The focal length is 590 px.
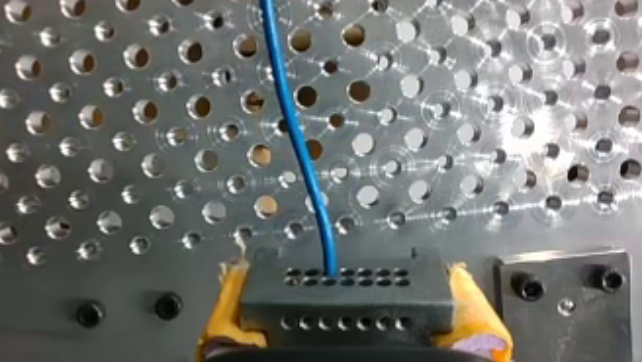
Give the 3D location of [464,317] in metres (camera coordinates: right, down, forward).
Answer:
(0.028, 0.027, 0.113)

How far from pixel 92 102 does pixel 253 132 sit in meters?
0.06

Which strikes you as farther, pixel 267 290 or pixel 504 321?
pixel 504 321

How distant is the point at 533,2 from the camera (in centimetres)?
21.7

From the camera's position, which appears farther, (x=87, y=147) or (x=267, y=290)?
(x=87, y=147)

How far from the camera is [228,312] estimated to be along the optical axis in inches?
4.53

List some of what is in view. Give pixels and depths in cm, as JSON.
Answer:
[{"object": "black connector", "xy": [345, 286], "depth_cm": 11.5}]

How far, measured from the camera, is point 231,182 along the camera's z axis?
8.95 inches

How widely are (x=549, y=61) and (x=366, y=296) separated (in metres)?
0.15

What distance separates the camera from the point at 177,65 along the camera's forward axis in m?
0.22

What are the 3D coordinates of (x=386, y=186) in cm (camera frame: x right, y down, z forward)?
(2.5, 0.2, 22.5)

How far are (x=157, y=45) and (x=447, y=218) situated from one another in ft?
0.41

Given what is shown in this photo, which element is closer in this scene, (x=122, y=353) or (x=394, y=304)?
(x=394, y=304)

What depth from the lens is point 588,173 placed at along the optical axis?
224 mm

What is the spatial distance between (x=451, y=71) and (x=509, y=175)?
46 millimetres

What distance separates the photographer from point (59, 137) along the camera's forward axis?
22.5 cm

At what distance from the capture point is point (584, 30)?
218 mm

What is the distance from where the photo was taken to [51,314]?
0.23 m
